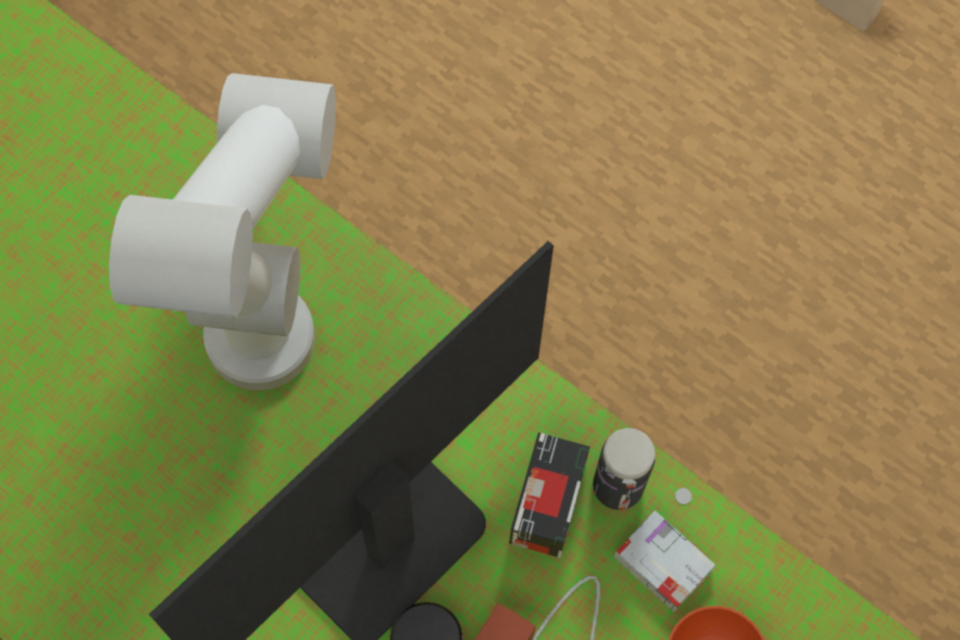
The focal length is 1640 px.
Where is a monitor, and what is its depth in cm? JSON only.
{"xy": [373, 491], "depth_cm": 171.4}
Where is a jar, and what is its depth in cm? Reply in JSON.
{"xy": [623, 469], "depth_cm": 186.8}
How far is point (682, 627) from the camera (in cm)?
191.7
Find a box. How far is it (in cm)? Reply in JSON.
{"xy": [548, 495], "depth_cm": 192.7}
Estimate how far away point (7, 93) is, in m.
2.200
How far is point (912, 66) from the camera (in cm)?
306.7
